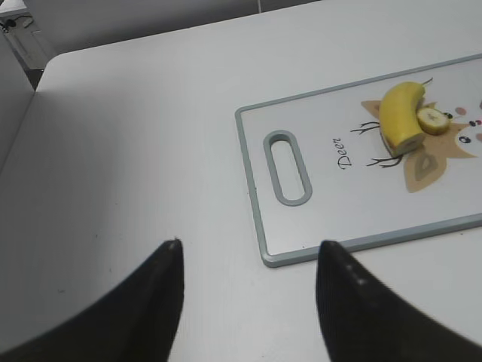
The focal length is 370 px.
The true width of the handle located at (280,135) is 39 mm.
